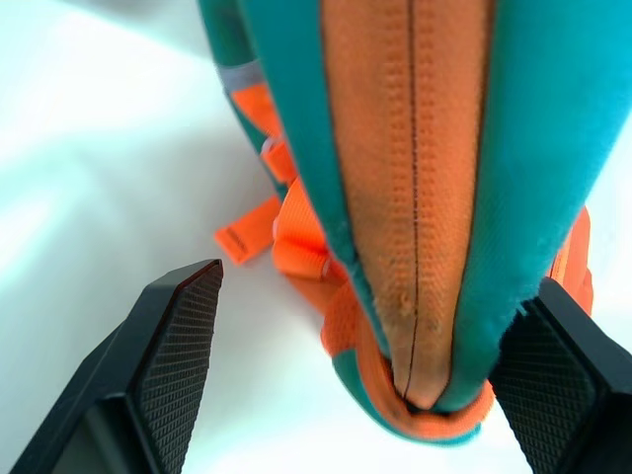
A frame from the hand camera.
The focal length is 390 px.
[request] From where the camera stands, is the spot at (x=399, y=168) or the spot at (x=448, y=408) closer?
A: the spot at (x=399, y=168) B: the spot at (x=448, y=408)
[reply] A: the spot at (x=399, y=168)
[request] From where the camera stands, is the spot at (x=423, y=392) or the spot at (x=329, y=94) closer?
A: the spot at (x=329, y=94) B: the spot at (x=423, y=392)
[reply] A: the spot at (x=329, y=94)
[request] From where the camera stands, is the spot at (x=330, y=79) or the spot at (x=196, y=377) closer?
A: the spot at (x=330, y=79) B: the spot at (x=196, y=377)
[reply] A: the spot at (x=330, y=79)
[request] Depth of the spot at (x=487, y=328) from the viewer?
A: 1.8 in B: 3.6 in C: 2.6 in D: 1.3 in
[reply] C: 2.6 in
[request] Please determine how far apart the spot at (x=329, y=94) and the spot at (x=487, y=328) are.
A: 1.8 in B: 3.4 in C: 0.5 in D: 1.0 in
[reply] A: 1.8 in
